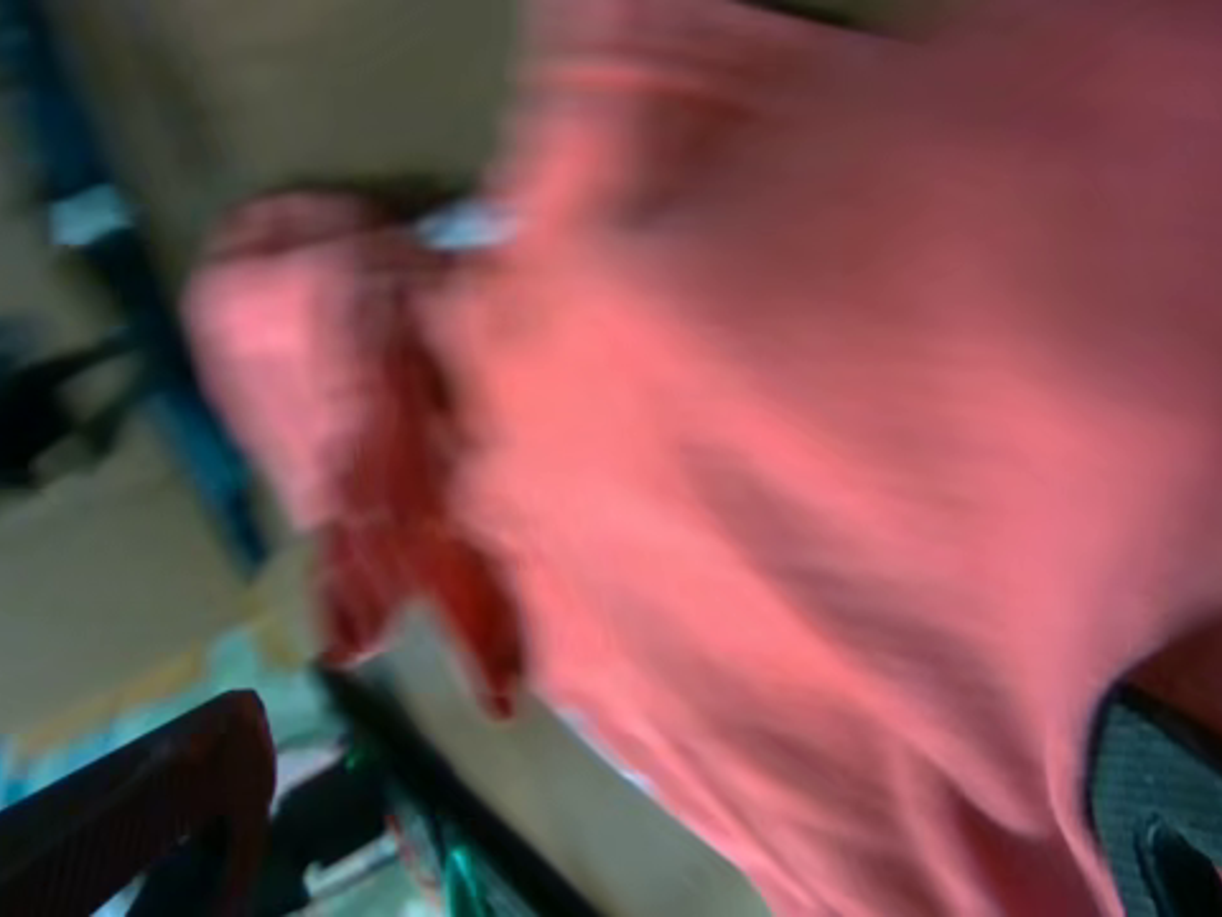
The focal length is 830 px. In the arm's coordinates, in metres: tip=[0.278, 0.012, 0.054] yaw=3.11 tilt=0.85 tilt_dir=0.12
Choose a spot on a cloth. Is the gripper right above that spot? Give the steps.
Cloth: pixel (966, 340)
Where the gripper would land: (845, 631)
Gap right in the picture ≈ 0.006 m
Gap up in the picture ≈ 0.042 m
Picture right, in the arm's axes = (cos(yaw), sin(yaw)) = (cos(3.11), sin(3.11)) = (-1.000, 0.032)
Picture up, in the arm's axes = (-sin(yaw), cos(yaw)) = (-0.032, -1.000)
Move = gap right · picture right + gap up · picture up = 0.006 · (-1.000, 0.032) + 0.042 · (-0.032, -1.000) = (-0.007, -0.042) m
Target = tip + move = (0.278, 0.012) + (-0.007, -0.042) = (0.271, -0.030) m
Length of the move = √((-0.007)² + (-0.042)²) = 0.043 m
Lined up (within 0.02 m)? 0.043 ≥ 0.02, so no
